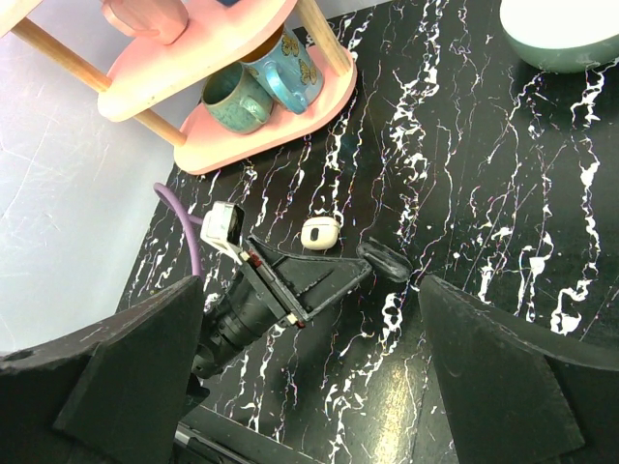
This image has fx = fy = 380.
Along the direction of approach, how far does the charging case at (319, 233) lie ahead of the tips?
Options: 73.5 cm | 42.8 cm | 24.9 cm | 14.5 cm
24.9 cm
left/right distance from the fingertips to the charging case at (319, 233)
right by 1.1 cm
